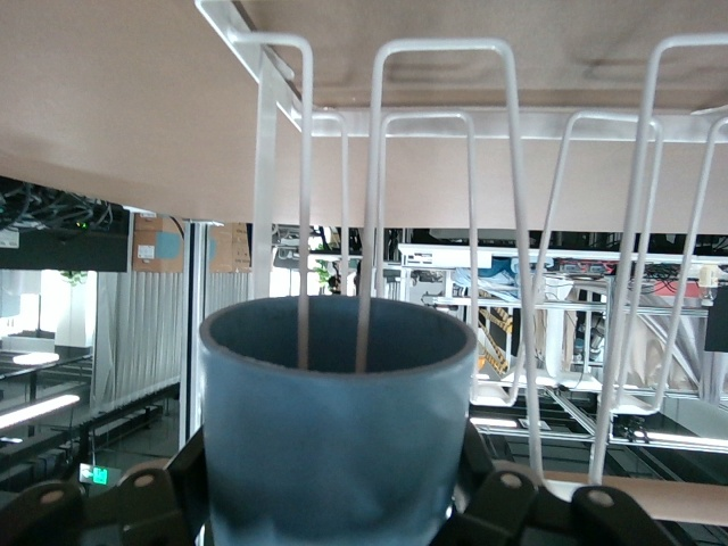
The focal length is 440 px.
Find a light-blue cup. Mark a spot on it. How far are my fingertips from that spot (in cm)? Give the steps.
Where the fingertips would meet: pixel (339, 444), depth ≈ 16.4 cm
Light-blue cup: pixel (332, 455), depth ≈ 8.8 cm
Ahead = object depth - fingertip depth = 8.8 - 16.4 = -7.6 cm
Right of the fingertips ≈ 0.3 cm
Down from the fingertips ≈ -2.7 cm
Distance = √(ahead² + right² + down²) = √((-7.6)² + 0.3² + (-2.7)²) = 8.1 cm
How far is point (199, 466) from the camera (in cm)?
12.3
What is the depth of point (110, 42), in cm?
17.9
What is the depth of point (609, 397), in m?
0.155
